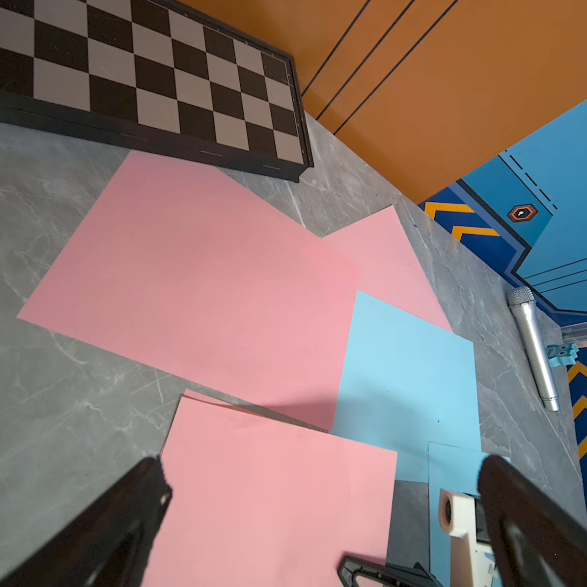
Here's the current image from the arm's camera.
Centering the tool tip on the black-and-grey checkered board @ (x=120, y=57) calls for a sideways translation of 185 millimeters left.
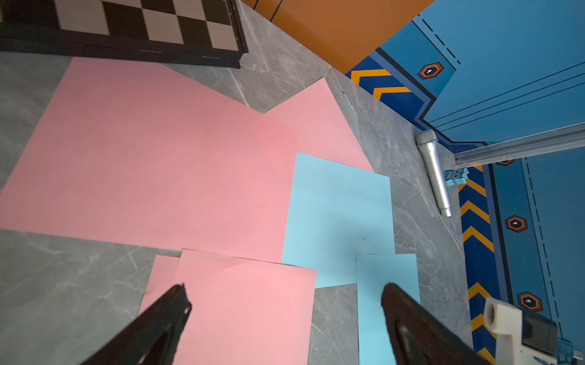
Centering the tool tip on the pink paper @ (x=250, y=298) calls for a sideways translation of 48 millimeters left.
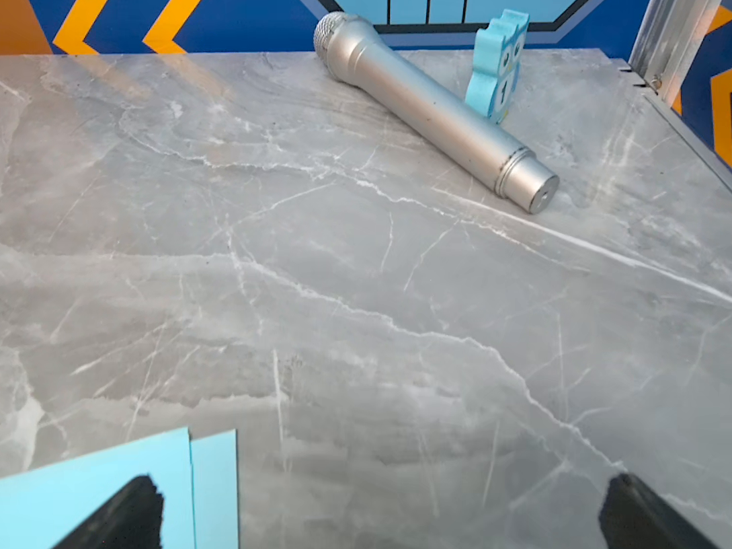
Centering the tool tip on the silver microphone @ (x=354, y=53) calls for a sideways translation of 25 millimeters left.
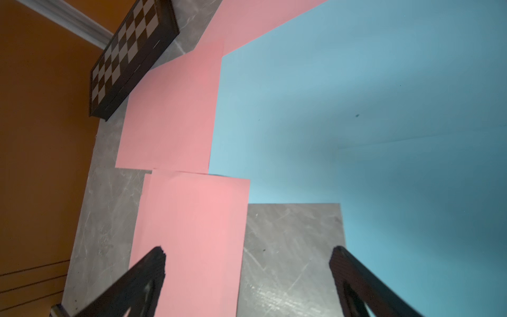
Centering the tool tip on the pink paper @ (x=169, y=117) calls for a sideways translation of 149 millimeters left.
